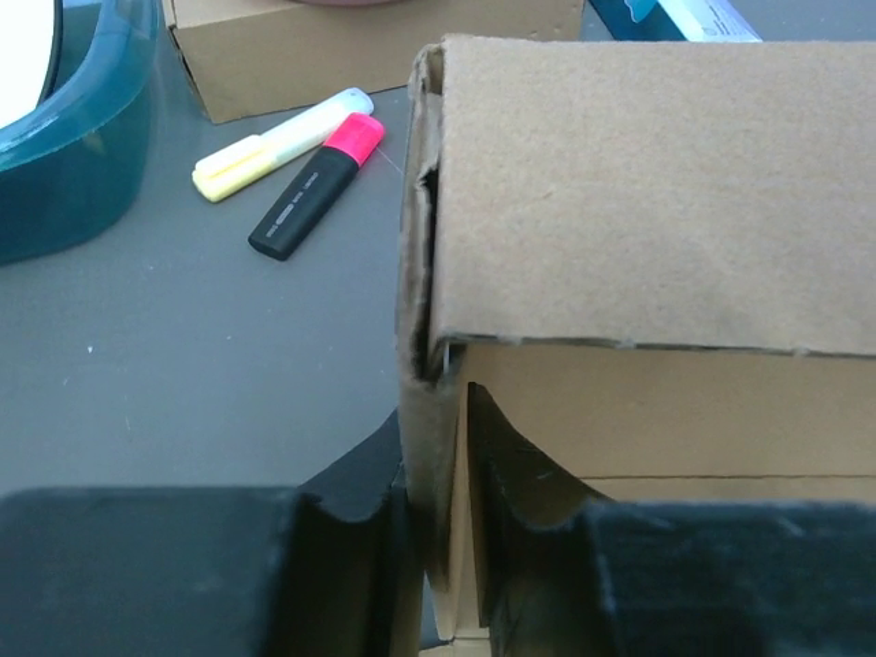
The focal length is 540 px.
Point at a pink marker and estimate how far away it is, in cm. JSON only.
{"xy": [333, 167], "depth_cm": 29.9}
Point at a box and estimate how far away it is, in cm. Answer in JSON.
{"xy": [639, 219], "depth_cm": 7.1}
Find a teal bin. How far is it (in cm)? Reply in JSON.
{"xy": [71, 156], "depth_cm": 26.0}
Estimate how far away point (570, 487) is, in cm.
8.0
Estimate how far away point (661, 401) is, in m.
0.170
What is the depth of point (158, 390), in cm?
24.7
